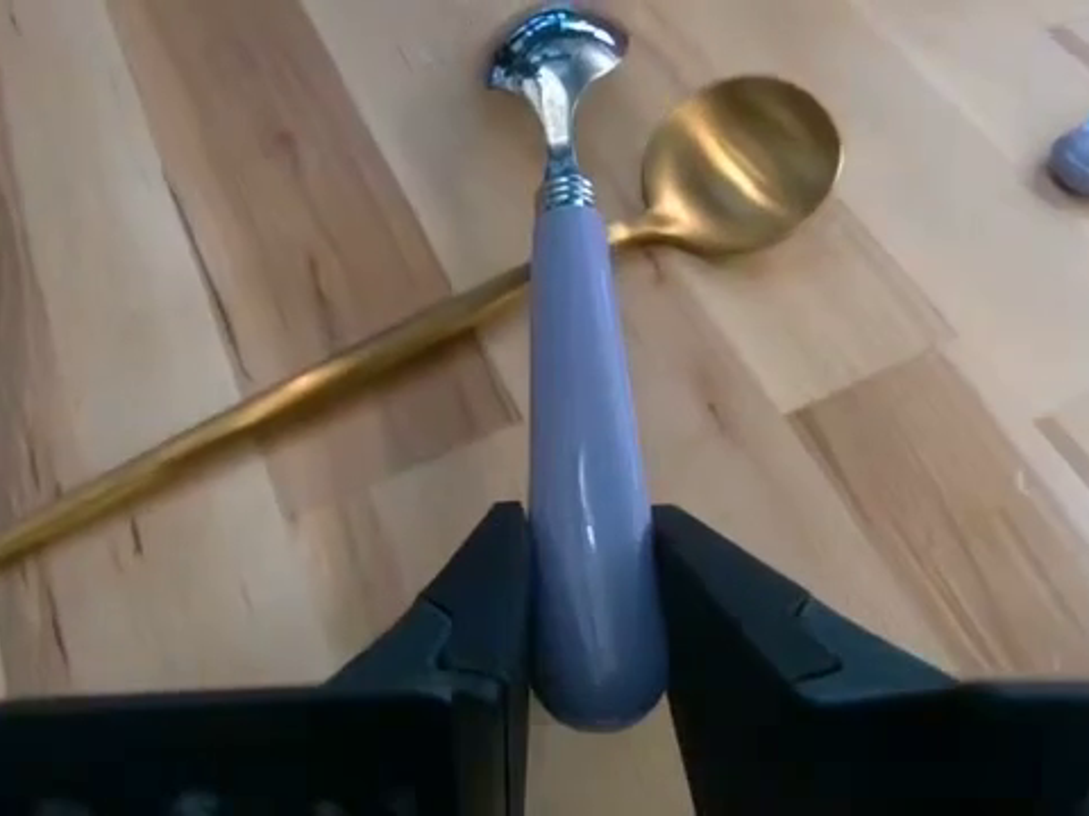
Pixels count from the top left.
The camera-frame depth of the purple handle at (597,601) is 9.0 centimetres.
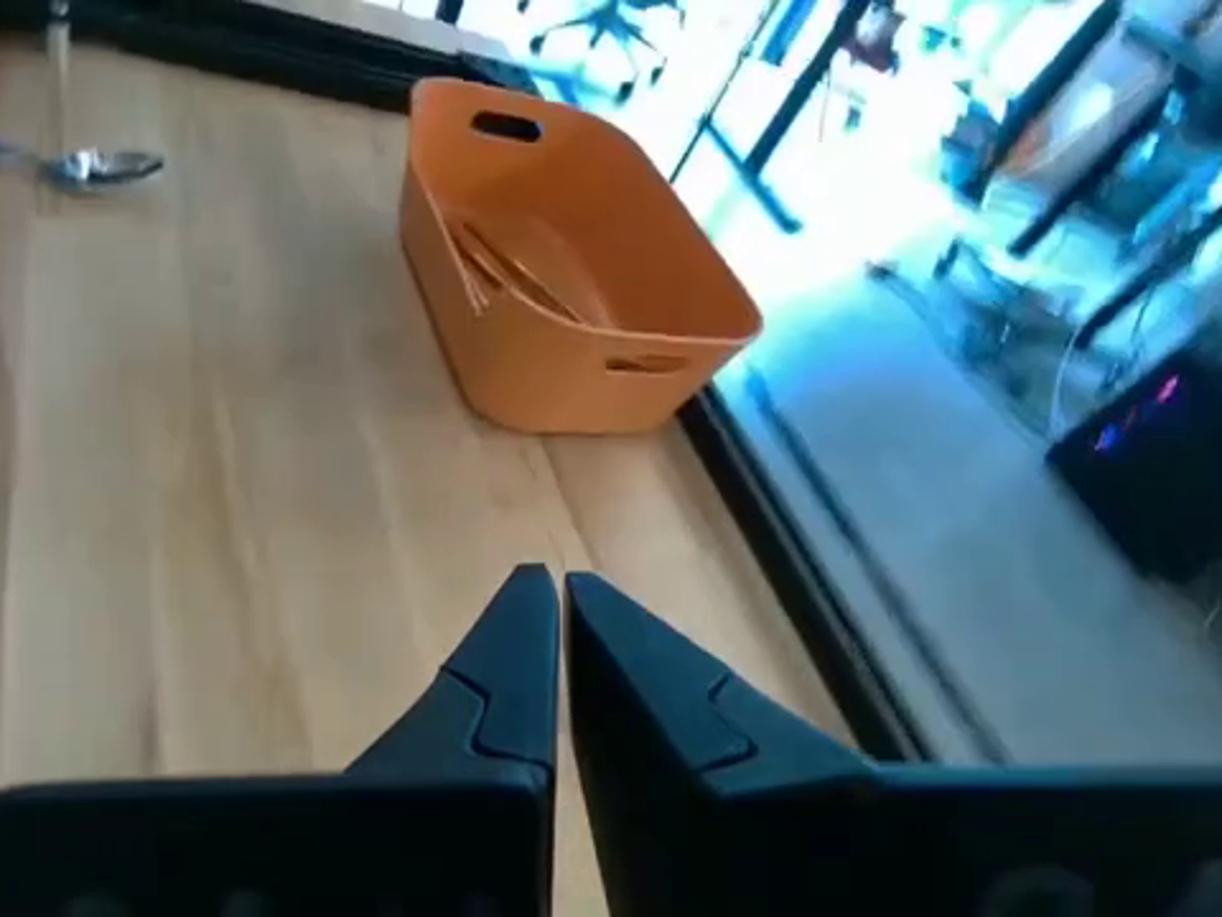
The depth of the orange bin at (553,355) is 35.3 centimetres.
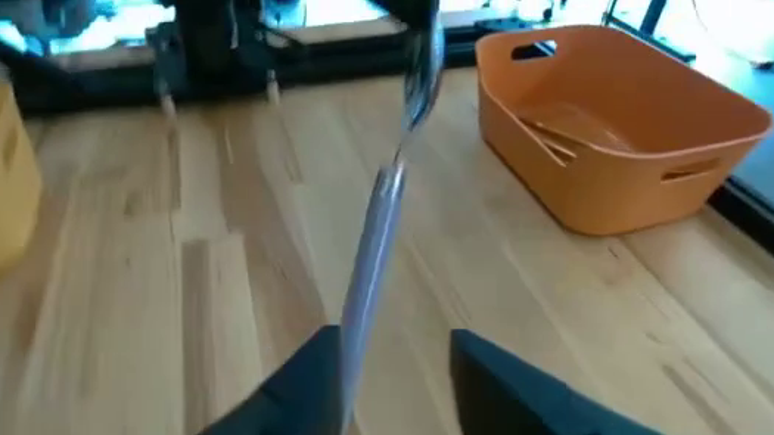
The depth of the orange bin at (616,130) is 44.3 centimetres.
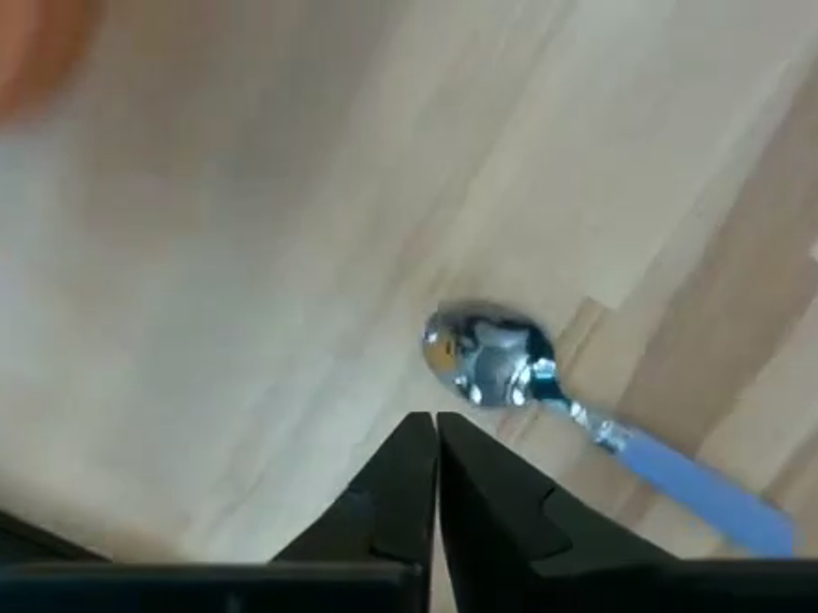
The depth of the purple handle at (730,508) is 21.9 centimetres.
